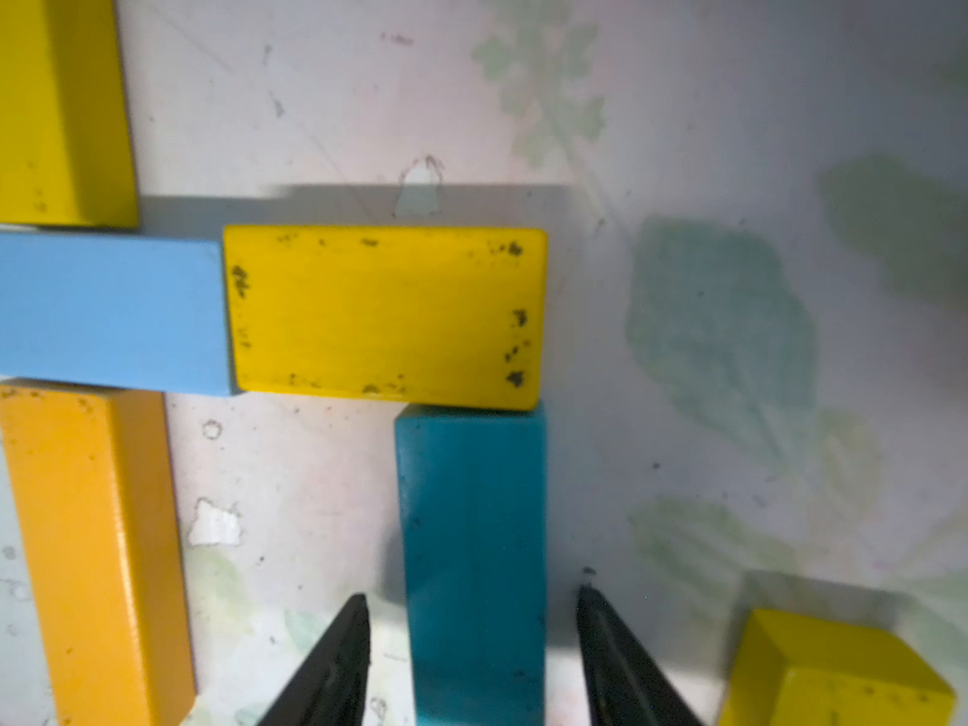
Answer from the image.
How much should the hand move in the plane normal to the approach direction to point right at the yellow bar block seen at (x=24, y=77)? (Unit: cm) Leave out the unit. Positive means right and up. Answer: (-8.1, 10.0)
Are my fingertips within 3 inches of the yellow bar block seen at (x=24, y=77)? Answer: no
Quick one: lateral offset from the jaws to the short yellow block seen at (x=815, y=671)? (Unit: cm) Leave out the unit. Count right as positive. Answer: 6.7
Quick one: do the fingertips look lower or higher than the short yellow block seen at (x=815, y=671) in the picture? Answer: higher
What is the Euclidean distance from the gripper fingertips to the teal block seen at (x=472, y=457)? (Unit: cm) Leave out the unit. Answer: 4.1
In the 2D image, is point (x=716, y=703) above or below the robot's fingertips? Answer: below
